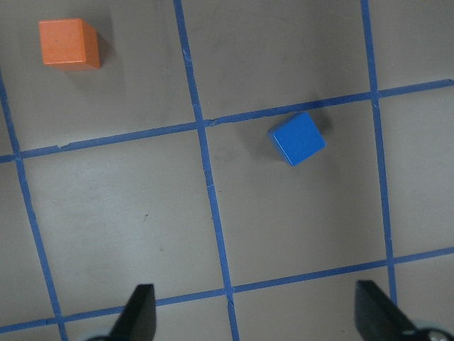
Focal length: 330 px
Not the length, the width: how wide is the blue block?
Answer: 2 inches
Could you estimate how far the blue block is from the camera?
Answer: 16 inches
